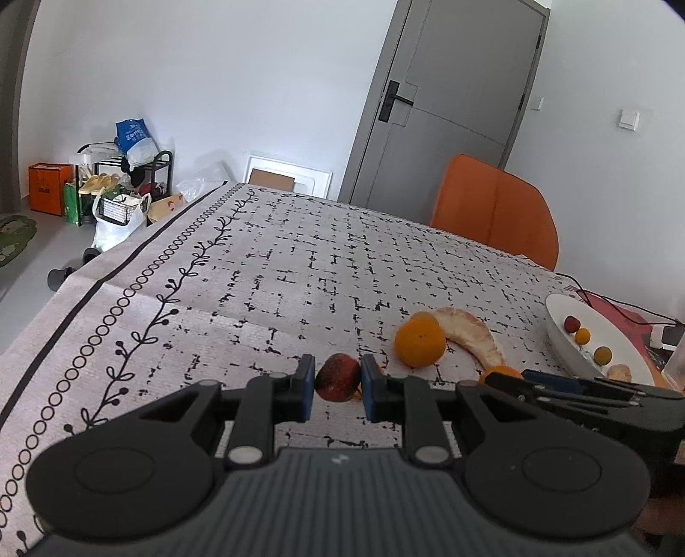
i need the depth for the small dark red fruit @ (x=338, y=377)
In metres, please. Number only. 0.130
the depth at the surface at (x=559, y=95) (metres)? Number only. 1.107
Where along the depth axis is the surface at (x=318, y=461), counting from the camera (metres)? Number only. 0.058
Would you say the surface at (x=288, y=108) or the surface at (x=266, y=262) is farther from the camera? surface at (x=288, y=108)
